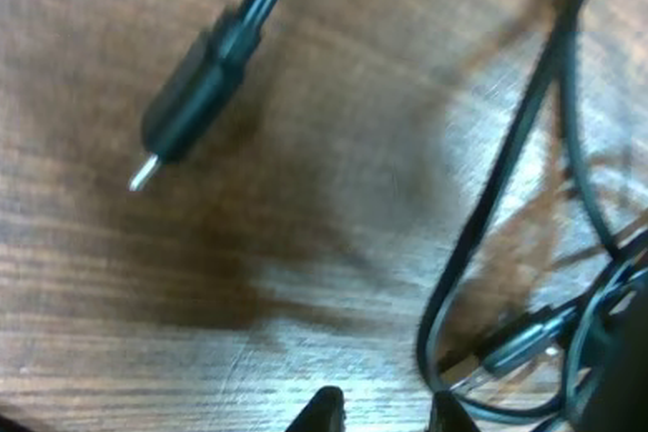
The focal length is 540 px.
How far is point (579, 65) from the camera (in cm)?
12.0
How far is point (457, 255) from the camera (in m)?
0.123
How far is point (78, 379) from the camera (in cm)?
8.7
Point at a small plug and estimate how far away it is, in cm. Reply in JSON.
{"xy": [190, 100], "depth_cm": 7.8}
